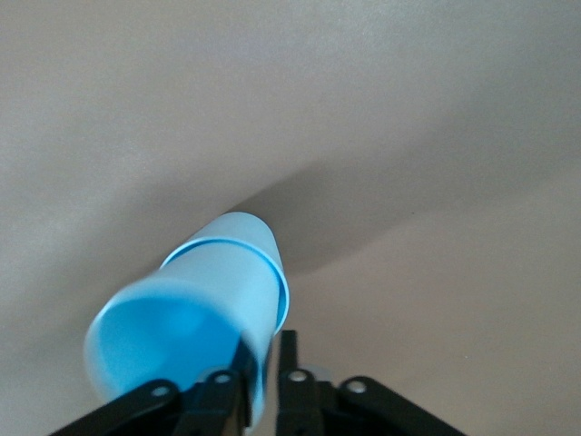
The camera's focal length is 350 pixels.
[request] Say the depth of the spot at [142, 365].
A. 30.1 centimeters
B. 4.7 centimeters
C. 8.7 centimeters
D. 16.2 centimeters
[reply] D
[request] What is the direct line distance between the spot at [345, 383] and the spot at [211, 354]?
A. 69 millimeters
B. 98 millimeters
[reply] B
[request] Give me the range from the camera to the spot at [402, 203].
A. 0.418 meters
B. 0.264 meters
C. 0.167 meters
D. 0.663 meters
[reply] B
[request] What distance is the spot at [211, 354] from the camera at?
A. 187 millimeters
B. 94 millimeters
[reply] A
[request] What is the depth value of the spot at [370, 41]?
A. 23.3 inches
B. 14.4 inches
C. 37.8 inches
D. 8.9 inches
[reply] D
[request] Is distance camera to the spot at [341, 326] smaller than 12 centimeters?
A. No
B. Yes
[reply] A
